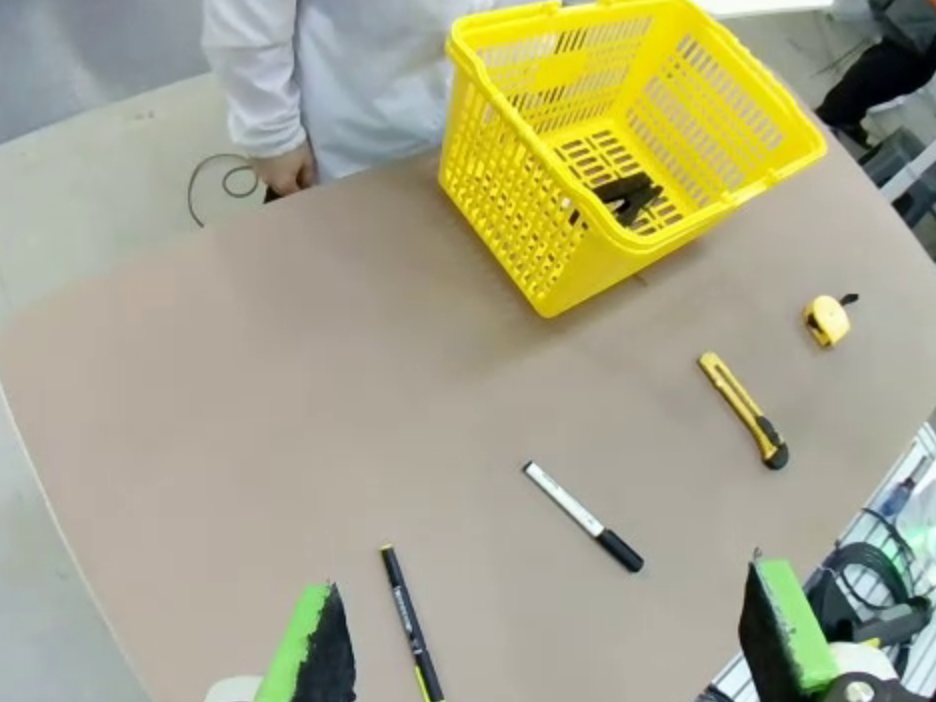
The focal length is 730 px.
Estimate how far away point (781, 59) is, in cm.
289.5
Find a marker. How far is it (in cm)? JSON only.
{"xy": [607, 539], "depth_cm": 61.1}
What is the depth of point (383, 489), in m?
0.574
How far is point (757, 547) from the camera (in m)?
0.669
